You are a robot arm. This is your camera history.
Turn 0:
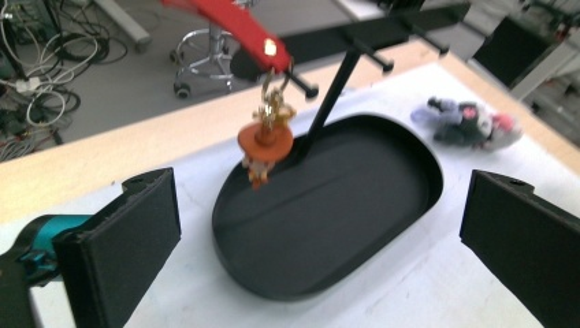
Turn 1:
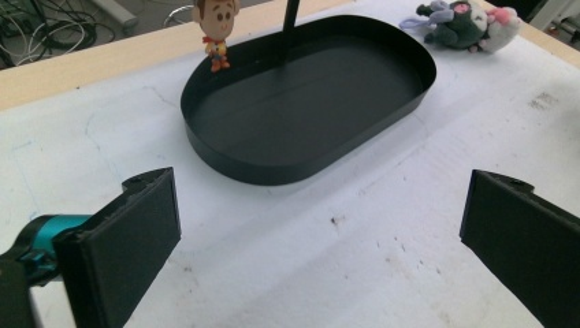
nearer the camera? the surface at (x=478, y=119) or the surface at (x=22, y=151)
The surface at (x=22, y=151).
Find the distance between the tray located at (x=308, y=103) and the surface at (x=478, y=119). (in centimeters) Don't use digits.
Twenty centimetres.
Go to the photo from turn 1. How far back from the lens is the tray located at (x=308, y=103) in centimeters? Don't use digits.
Thirty-one centimetres.
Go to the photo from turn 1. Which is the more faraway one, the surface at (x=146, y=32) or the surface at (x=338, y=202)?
The surface at (x=146, y=32).
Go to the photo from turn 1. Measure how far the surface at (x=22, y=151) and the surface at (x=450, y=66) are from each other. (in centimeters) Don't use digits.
Forty-eight centimetres.
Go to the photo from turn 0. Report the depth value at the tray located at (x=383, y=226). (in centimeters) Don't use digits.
Thirty-four centimetres.
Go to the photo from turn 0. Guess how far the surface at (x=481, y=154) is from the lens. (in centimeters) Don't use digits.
Forty-six centimetres.
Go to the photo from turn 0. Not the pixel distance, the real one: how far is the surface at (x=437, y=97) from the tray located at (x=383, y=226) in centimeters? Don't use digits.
Thirty centimetres.
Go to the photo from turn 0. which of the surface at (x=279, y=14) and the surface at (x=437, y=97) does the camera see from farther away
The surface at (x=279, y=14).
